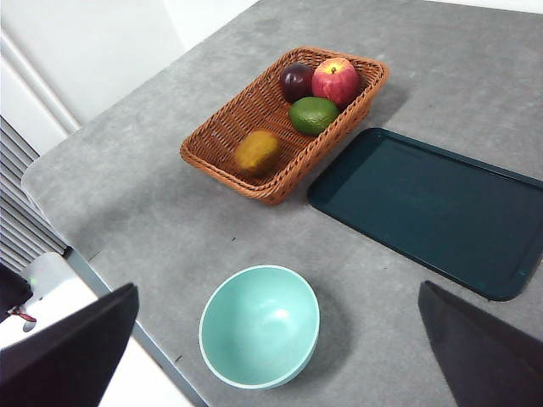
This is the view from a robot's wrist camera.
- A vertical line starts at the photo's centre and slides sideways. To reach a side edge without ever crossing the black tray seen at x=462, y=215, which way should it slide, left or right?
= left
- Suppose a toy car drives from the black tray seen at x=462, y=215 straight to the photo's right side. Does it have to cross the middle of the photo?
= no
